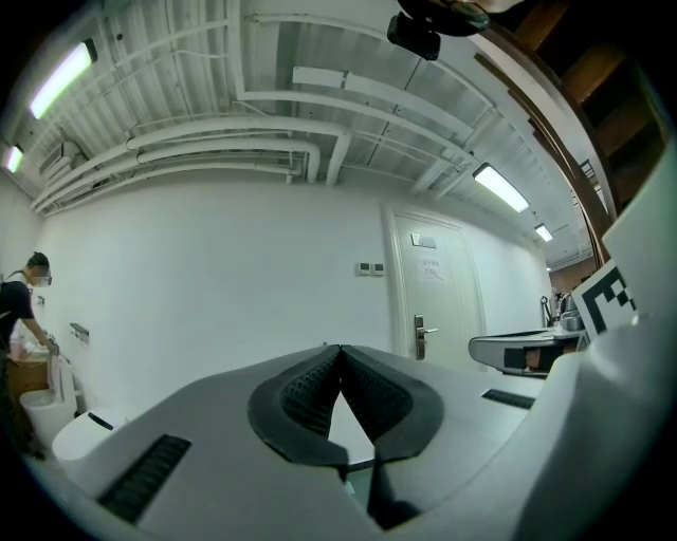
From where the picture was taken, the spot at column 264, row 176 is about 1250 millimetres away.
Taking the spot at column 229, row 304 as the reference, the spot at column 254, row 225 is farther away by 197 millimetres.
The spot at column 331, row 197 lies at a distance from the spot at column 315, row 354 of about 1421 millimetres.
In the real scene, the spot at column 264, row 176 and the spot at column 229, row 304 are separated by 1118 millimetres, point to point.
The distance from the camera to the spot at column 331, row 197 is 1336 millimetres.
